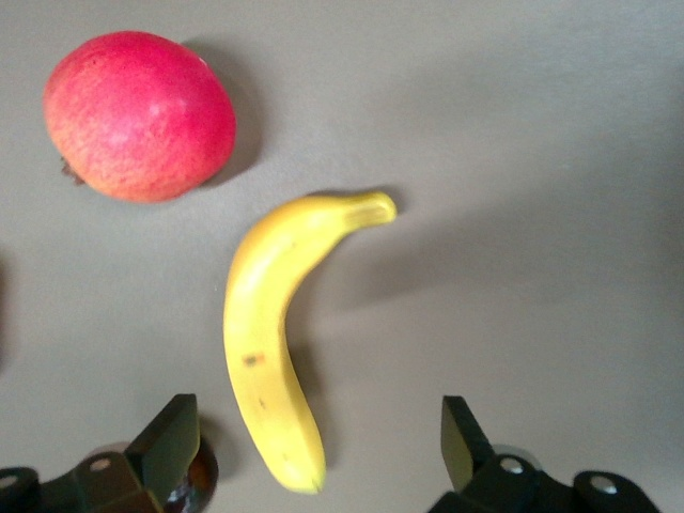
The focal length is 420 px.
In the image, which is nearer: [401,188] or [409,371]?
[401,188]

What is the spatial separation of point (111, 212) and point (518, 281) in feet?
0.797

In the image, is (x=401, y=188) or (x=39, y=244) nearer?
(x=401, y=188)

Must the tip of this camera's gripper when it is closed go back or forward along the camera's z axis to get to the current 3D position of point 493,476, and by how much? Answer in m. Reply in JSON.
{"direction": "back", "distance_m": 0.064}

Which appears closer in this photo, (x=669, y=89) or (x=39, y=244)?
(x=669, y=89)

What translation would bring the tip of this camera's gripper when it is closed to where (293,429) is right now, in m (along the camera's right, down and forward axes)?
(-0.019, 0.034, 0.071)

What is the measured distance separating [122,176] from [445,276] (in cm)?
17.0

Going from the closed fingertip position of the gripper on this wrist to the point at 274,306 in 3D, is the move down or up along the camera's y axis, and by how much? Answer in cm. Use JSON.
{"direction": "up", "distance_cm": 3.9}

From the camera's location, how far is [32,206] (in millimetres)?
252

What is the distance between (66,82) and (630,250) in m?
0.279

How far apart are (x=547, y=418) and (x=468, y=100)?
0.637 feet

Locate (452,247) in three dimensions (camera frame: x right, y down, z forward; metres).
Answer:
(0.060, -0.008, 0.232)

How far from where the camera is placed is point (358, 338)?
0.253 m

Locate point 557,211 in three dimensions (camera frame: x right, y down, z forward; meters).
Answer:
(0.114, -0.027, 0.221)

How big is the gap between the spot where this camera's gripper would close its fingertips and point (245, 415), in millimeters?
86

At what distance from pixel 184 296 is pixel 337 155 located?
129 mm

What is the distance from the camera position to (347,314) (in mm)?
250

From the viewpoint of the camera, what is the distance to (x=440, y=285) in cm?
23.9

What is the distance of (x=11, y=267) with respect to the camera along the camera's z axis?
0.265 meters

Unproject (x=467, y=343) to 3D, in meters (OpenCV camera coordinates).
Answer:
(0.073, 0.049, 0.246)

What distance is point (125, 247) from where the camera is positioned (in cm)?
25.3

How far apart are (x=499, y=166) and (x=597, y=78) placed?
61 mm

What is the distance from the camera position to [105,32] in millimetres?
221

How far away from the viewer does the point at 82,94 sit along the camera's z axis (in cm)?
16.1

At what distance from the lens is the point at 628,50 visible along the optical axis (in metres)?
0.199
